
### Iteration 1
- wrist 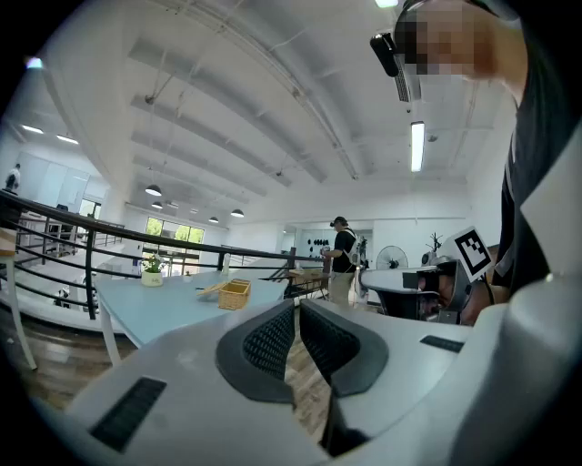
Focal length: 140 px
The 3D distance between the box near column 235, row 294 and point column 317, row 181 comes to 447 centimetres.
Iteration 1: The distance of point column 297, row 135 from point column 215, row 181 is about 392 centimetres.
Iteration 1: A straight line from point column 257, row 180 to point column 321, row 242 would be 375 centimetres long.

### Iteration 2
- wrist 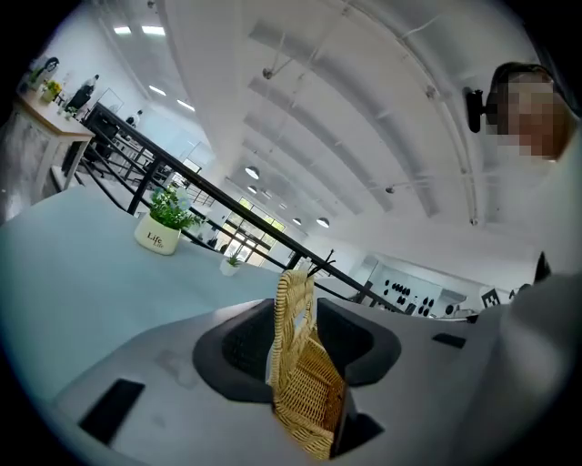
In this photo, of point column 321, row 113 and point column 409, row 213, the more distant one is point column 409, row 213.
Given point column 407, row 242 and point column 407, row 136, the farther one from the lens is point column 407, row 242.
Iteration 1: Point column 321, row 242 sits 606 centimetres from the camera.
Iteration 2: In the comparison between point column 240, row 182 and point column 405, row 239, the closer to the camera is point column 405, row 239.
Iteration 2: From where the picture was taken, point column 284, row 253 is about 671 centimetres away.
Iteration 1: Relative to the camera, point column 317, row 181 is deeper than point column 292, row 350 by 322 centimetres.
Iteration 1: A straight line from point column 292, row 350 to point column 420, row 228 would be 359 centimetres long.
